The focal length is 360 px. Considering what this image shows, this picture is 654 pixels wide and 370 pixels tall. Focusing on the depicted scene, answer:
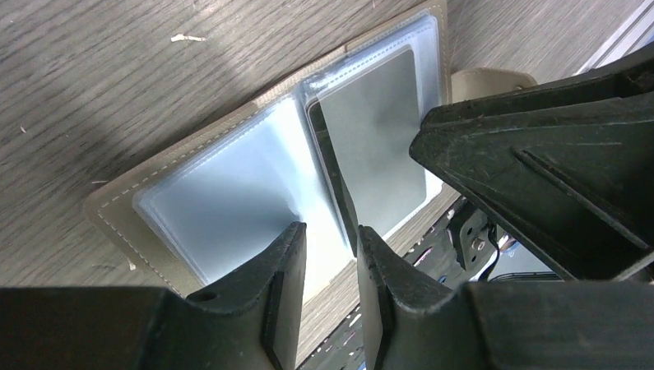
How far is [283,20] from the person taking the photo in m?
0.12

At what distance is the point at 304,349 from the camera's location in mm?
204

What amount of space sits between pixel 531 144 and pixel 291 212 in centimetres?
9.2

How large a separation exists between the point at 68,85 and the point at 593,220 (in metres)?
0.16

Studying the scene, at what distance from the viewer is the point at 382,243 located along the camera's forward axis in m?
0.12

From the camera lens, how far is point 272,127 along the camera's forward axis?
0.13 metres

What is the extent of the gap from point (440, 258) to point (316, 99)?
0.586 feet

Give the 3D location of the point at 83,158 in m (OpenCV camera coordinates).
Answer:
(-0.067, -0.007, 0.099)

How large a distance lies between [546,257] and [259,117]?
0.364 feet

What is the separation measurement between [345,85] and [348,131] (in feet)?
0.06

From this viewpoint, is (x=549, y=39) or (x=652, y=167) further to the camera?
(x=549, y=39)

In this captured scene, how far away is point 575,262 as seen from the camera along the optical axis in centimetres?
12.0

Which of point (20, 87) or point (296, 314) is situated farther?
point (296, 314)

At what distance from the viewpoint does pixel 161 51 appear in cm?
10.0

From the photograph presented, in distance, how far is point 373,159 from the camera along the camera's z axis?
163mm

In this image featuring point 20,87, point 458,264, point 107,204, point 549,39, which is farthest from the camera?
point 458,264

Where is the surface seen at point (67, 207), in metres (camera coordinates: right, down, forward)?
(-0.073, 0.006, 0.102)

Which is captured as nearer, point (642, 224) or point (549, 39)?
point (642, 224)

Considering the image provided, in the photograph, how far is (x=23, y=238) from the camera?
0.10 m

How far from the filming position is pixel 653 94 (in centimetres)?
9.9

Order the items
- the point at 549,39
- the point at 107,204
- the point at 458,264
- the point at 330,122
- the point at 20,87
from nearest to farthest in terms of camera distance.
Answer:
1. the point at 20,87
2. the point at 107,204
3. the point at 330,122
4. the point at 549,39
5. the point at 458,264

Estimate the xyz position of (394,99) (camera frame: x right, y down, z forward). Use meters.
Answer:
(0.030, -0.038, 0.156)

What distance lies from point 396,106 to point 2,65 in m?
0.13
